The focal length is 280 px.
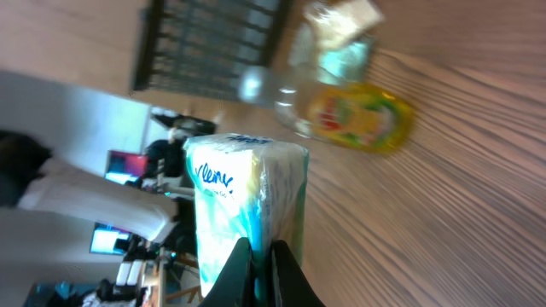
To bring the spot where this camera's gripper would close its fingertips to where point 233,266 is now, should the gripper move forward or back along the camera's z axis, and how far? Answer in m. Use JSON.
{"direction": "back", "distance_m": 0.022}

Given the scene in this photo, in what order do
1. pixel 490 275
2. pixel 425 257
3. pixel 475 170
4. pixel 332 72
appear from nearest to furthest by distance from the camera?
1. pixel 490 275
2. pixel 475 170
3. pixel 425 257
4. pixel 332 72

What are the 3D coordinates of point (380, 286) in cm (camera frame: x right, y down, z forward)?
(10.5, 12.8, 26.2)

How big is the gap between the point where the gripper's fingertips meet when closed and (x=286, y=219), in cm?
1.3

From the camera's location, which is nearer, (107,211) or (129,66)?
(107,211)

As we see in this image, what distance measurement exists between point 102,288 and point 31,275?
12.257ft

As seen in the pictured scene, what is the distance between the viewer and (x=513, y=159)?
188mm

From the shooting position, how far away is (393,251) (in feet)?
0.842

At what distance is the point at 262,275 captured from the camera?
86 mm

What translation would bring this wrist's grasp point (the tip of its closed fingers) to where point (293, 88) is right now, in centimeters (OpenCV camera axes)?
(1.9, -8.6, 12.5)

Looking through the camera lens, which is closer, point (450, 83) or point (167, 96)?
point (450, 83)

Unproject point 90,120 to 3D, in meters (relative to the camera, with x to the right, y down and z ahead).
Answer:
(-2.267, -0.402, 3.459)

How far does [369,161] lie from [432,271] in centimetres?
12.3

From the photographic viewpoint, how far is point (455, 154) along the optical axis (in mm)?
223

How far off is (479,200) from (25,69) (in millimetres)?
1054

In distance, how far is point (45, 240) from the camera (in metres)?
3.570

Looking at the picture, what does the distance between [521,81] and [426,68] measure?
3.23 inches

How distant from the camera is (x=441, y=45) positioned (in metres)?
0.255

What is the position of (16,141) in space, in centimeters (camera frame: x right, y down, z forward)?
(-33.6, -1.4, 36.2)

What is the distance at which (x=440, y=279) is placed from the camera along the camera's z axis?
0.215 meters

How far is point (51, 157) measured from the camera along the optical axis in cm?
39.0

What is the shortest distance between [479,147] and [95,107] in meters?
4.006

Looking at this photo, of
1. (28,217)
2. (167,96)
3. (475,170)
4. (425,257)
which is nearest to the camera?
(475,170)

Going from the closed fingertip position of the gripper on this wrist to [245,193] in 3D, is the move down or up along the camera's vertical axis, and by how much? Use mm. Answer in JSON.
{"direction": "up", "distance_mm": 21}

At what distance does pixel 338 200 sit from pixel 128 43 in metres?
0.793

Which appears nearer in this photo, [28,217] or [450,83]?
[450,83]

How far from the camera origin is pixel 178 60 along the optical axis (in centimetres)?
55.1
